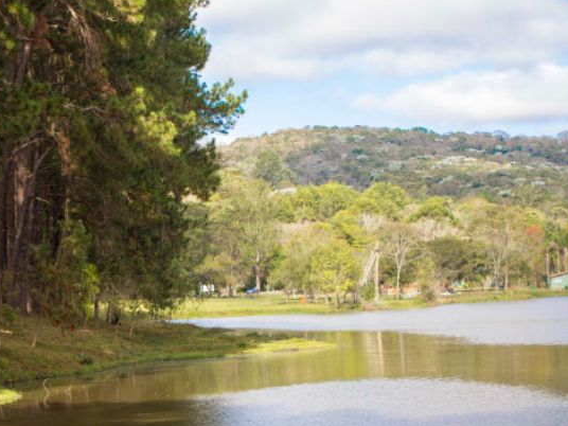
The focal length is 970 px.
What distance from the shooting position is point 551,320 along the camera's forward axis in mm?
60098

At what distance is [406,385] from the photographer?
26.1 m

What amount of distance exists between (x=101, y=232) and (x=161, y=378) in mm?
10376

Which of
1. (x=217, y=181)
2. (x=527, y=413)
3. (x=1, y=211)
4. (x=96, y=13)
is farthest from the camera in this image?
(x=217, y=181)

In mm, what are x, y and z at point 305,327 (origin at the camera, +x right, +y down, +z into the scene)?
(1305, 7089, 60253)

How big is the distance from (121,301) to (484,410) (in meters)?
20.2

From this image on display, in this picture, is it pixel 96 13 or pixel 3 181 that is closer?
pixel 96 13

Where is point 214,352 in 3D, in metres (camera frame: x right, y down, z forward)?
(-2.78, 5.57, 38.75)

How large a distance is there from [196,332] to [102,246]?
42.9 ft

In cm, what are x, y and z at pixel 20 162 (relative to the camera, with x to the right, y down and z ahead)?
(-953, -182, 3455)

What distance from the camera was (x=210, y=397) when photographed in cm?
2382

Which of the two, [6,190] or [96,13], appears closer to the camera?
[96,13]

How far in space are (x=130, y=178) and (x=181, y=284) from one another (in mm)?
7681

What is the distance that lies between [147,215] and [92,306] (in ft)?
15.7

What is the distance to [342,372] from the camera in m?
29.9

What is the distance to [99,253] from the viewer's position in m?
37.9

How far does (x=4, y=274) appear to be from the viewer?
111 ft

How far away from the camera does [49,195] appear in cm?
3808

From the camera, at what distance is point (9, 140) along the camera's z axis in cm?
3101

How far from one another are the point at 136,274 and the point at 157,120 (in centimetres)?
892

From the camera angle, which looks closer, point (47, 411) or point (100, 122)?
point (47, 411)

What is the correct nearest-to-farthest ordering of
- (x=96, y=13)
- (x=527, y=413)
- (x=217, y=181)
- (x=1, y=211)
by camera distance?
(x=527, y=413) → (x=96, y=13) → (x=1, y=211) → (x=217, y=181)

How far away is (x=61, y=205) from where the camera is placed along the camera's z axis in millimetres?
39574
